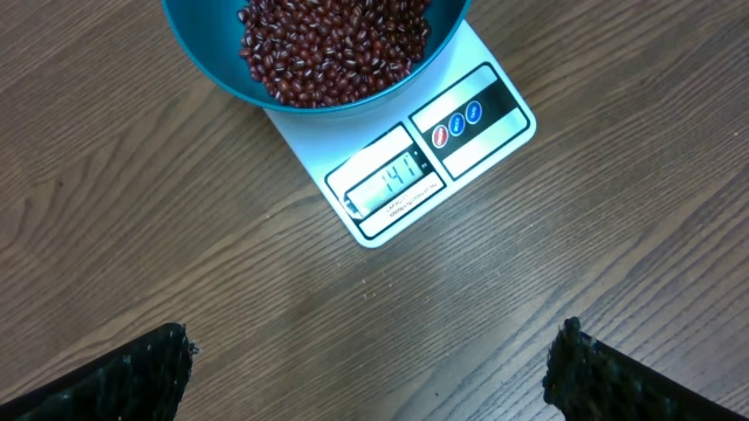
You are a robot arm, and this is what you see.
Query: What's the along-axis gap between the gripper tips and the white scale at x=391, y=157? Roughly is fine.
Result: 19 centimetres
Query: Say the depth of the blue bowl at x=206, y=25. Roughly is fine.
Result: 22 centimetres
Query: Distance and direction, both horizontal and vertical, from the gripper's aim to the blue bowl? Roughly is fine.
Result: 10 centimetres left, 7 centimetres up
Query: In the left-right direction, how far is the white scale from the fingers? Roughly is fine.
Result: 1 centimetre right
